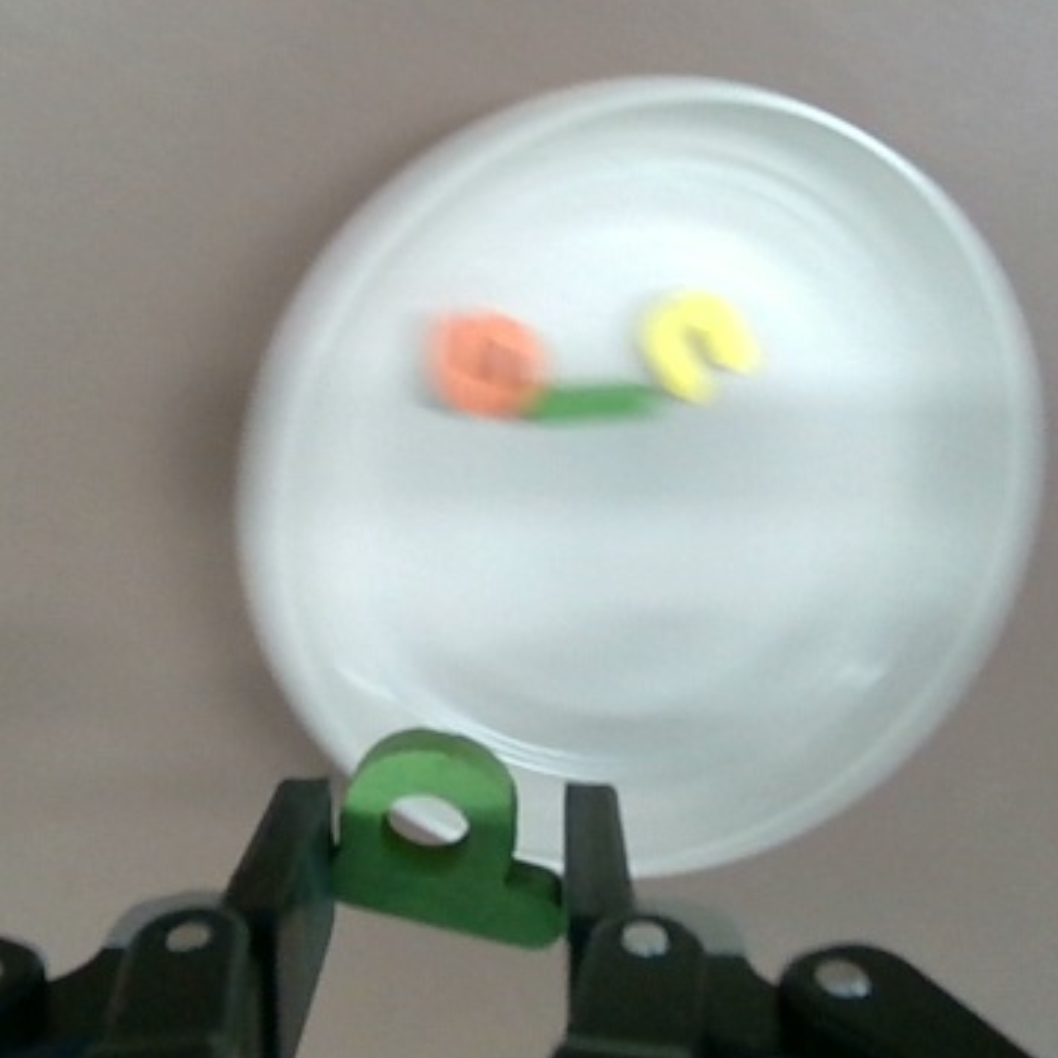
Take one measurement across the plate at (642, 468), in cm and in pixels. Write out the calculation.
Actual span: about 20.7 cm
Edge pixels: (295, 301), (992, 638)
Span in the image = sqrt((992 - 295)^2 + (638 - 301)^2) = 774 px
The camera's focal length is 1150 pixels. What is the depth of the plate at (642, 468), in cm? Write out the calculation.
Depth = focal length * actual span / span in the image = 1150 * 20.7 / 774 = 30.8 cm
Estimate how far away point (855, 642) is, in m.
0.321
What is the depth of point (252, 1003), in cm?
11.8
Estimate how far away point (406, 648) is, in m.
0.293
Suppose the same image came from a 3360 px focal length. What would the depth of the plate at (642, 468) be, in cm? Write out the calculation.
Depth = focal length * actual span / span in the image = 3360 * 20.7 / 774 = 89.9 cm
